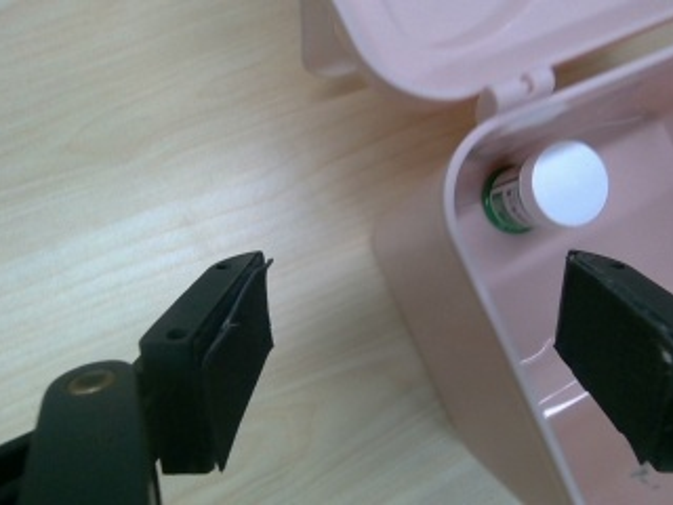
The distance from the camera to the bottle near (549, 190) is 20 cm.
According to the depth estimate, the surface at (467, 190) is 25 cm from the camera.
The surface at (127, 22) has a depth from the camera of 24 cm.
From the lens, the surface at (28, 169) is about 23 cm away.
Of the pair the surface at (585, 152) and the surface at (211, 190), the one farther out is the surface at (211, 190).
